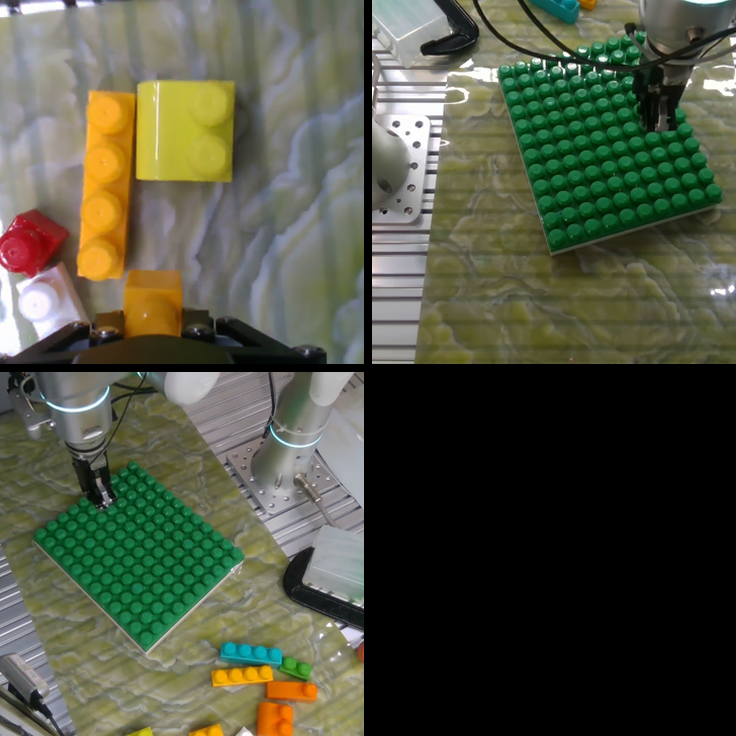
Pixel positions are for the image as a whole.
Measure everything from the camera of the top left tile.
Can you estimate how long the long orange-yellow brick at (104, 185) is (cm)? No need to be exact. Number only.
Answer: 12
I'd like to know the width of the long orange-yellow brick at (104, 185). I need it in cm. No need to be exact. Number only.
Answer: 3
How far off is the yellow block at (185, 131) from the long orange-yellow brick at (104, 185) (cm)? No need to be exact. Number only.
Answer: 6
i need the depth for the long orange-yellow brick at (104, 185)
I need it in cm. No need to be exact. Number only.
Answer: 31
